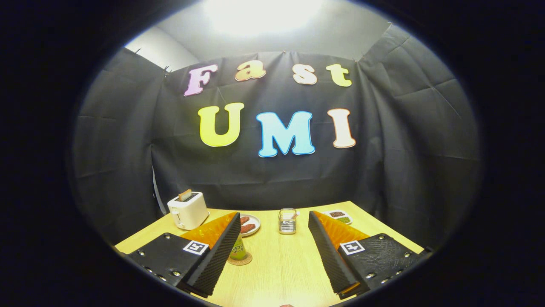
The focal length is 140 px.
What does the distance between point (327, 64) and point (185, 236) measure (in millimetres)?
1195

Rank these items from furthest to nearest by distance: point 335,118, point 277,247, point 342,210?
point 335,118
point 342,210
point 277,247

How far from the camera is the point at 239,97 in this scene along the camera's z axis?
77.8 cm

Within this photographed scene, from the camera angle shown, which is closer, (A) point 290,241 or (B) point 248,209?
(A) point 290,241

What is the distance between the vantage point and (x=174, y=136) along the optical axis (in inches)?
31.56

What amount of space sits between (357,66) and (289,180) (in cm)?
115.8

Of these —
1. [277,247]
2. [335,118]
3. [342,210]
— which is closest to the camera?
[277,247]

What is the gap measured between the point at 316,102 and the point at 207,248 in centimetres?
88.3

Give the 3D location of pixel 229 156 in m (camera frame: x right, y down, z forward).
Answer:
(-0.271, -0.019, 0.787)

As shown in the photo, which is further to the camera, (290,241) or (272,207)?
(272,207)

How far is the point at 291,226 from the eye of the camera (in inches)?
18.85

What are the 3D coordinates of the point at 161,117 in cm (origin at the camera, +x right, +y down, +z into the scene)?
(-93.8, -39.7, 80.5)

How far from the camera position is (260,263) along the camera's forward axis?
12.08 inches

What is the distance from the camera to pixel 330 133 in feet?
2.476

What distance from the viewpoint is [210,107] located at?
0.781 meters

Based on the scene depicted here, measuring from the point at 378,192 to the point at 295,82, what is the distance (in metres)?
0.972

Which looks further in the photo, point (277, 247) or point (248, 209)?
point (248, 209)

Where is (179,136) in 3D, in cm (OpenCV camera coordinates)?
(-67.0, -18.1, 79.9)

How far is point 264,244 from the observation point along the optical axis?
1.326 feet

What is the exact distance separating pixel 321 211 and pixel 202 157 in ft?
2.560

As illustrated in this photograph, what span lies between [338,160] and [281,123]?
0.407 m

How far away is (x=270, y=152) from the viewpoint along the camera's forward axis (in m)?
0.769

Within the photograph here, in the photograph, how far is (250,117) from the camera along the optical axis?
773mm
